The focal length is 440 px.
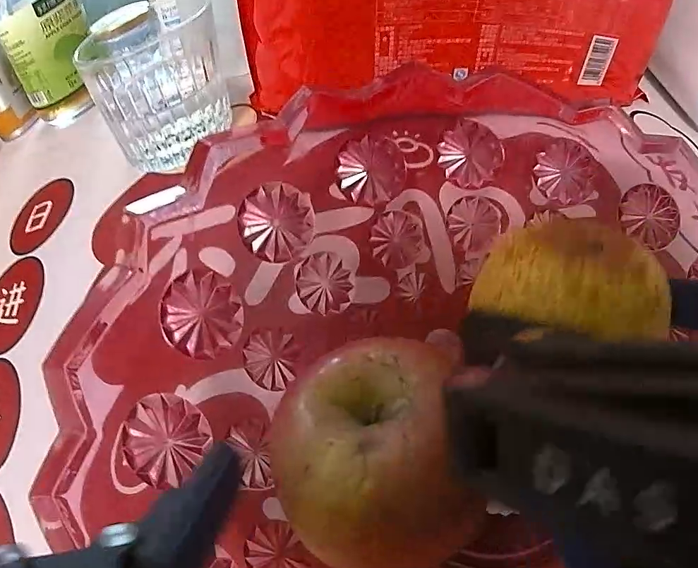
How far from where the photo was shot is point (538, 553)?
12.4cm

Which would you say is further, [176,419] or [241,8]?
[241,8]

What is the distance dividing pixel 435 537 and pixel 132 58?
0.792ft

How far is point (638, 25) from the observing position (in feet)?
0.662

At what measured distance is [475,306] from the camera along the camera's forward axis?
135 millimetres

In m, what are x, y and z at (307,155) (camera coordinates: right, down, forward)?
(-0.016, -0.049, 0.160)

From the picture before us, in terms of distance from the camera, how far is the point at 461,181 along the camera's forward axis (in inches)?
6.94

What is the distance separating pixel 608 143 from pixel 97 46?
0.343 metres

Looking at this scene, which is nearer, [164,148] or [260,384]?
[260,384]

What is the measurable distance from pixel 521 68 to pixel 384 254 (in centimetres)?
16.3

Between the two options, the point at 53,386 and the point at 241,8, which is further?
the point at 241,8

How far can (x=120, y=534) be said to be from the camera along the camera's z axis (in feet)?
0.211

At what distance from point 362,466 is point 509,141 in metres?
0.144

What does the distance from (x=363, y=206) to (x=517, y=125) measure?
0.075m

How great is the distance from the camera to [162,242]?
0.428ft

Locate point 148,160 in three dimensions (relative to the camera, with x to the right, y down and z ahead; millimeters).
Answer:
(-124, -78, 241)

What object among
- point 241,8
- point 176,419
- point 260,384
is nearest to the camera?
point 176,419

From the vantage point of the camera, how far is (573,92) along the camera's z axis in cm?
25.2

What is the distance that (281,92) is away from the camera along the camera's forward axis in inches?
9.28

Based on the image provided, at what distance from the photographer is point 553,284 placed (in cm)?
11.5

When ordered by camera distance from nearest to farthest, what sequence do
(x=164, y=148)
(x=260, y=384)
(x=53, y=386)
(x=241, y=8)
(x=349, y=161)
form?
1. (x=53, y=386)
2. (x=260, y=384)
3. (x=349, y=161)
4. (x=241, y=8)
5. (x=164, y=148)

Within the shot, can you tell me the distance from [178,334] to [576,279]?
12.2cm

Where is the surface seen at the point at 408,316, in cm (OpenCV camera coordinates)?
(2.4, 1.3, 17.5)
